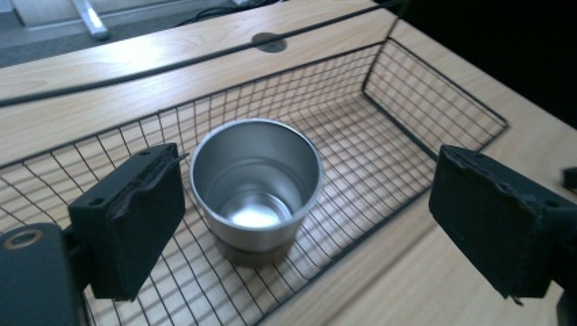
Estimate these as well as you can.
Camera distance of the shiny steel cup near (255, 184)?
24 cm.
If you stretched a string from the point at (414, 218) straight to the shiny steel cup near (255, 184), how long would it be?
15 cm.
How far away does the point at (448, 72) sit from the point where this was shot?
43 cm.
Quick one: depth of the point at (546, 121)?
39 cm.
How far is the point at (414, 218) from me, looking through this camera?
27 cm.
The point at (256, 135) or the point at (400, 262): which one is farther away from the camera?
The point at (400, 262).
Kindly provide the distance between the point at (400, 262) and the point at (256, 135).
16 cm.
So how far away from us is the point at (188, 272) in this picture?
22 cm.
